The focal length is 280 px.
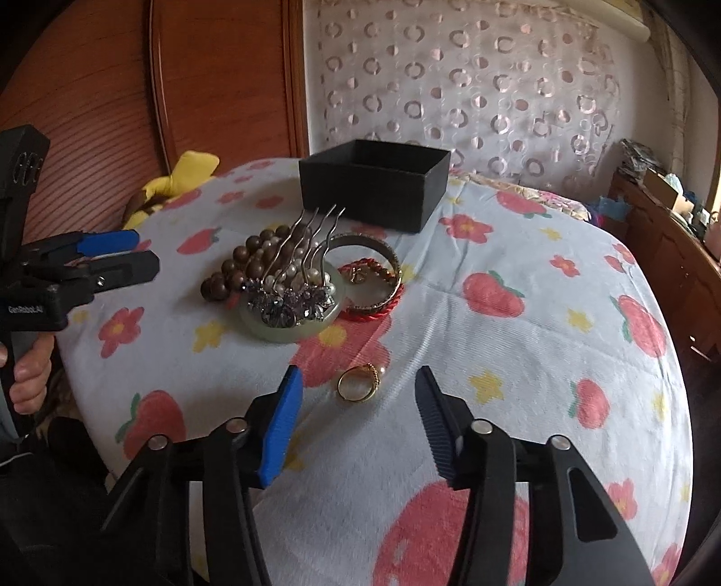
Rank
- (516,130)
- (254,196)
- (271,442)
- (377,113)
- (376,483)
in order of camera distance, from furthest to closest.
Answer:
(377,113) → (516,130) → (254,196) → (376,483) → (271,442)

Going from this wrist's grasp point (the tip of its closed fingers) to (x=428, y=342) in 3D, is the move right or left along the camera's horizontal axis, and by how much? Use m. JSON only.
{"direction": "right", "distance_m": 0.039}

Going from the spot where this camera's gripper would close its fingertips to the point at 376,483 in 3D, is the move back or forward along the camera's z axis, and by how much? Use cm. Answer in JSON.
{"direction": "back", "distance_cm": 2.8}

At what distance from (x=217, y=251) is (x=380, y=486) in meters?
0.232

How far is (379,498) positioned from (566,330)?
0.539 ft

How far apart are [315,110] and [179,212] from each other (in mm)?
2177

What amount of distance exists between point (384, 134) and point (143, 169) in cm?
177.9

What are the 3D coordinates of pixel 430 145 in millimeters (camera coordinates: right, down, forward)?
(532, -1188, 1795)

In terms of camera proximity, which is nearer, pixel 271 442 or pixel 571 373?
pixel 271 442

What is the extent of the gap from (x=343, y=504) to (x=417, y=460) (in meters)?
0.038

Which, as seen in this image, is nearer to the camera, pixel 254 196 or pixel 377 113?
pixel 254 196

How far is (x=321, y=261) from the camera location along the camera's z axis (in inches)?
6.63

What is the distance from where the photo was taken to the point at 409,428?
12.0cm

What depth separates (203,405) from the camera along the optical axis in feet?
0.413

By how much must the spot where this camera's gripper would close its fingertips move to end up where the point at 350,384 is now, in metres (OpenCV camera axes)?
(-0.005, 0.004, 0.009)

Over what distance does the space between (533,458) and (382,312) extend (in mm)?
123

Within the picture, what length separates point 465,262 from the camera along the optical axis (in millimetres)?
212

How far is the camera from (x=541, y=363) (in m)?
0.140

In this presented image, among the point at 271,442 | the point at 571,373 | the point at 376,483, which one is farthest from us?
the point at 571,373

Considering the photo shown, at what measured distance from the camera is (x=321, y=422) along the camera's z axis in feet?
0.403

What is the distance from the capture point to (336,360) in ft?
0.488

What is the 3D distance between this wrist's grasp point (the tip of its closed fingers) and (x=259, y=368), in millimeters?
58

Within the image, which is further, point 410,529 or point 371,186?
point 371,186

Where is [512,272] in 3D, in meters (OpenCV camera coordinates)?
(0.126, -0.026, 0.203)

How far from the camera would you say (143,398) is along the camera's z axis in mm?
124

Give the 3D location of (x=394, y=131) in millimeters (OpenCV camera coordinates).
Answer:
(270, -1318, 1821)

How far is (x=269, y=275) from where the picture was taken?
0.570ft
